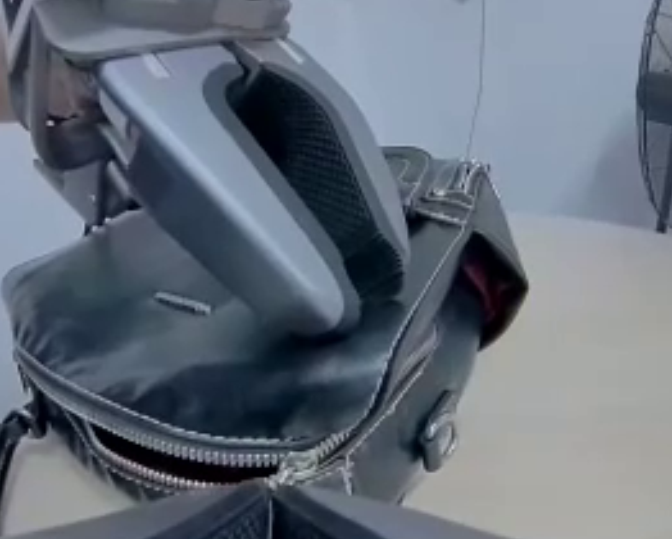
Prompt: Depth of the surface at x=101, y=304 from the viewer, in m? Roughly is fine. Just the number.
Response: 0.17

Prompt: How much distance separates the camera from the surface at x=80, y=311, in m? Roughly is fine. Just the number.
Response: 0.16

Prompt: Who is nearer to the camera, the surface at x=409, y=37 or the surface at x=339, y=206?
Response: surface at x=339, y=206

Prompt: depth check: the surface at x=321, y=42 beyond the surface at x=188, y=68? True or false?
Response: True.

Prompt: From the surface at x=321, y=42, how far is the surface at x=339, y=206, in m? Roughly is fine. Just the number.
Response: 1.07

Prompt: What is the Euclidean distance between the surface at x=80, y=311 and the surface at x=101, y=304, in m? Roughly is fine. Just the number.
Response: 0.01

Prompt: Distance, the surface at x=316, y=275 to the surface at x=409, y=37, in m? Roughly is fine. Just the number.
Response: 1.38

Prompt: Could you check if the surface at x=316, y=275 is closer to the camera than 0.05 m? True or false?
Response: False.

